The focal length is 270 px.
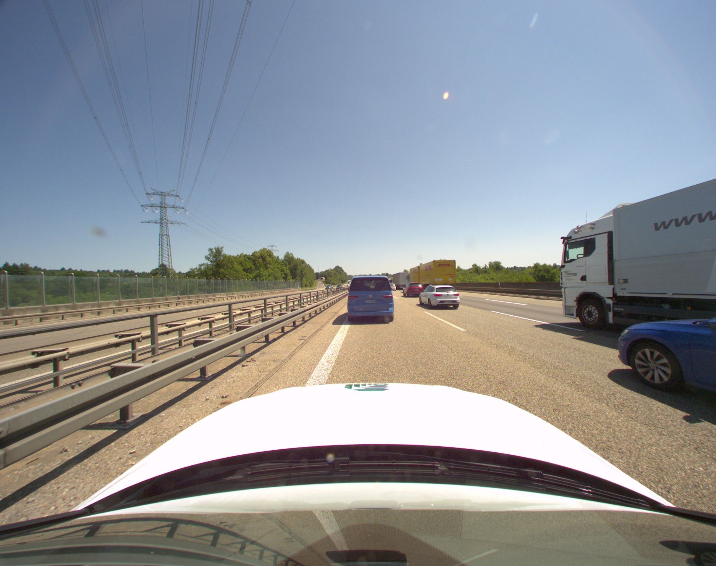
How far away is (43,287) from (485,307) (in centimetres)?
3171

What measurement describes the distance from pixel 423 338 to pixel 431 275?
24595mm

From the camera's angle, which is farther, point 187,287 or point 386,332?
point 187,287

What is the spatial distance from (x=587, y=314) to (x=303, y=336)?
30.2 feet

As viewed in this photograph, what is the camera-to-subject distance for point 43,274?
20217 millimetres

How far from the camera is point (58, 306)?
20.9 meters

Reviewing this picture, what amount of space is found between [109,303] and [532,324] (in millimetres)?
33388

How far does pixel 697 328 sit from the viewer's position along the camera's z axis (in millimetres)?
3322

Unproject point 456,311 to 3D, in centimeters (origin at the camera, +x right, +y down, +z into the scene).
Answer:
(506, 158, 1455)

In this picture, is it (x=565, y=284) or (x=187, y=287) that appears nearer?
(x=565, y=284)

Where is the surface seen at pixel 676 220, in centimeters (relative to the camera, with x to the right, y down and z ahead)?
(727, -139, 621)

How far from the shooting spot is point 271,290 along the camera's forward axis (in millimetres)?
67812

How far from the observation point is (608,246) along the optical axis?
26.5 ft

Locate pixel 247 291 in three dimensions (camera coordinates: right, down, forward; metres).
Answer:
(-23.28, 2.13, 54.19)

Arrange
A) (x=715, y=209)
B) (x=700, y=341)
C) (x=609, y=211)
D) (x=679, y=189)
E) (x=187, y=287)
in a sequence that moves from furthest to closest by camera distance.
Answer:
(x=187, y=287)
(x=609, y=211)
(x=679, y=189)
(x=715, y=209)
(x=700, y=341)

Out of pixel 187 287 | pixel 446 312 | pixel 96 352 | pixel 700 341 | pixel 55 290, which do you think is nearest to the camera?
pixel 700 341

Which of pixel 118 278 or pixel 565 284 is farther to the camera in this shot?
pixel 118 278

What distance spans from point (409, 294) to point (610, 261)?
70.1 feet

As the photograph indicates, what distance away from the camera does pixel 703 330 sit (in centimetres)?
327

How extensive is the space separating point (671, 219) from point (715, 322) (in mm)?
5016

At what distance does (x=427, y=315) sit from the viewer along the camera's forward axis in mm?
12609

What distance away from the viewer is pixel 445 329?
860cm

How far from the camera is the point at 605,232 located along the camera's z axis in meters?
8.19
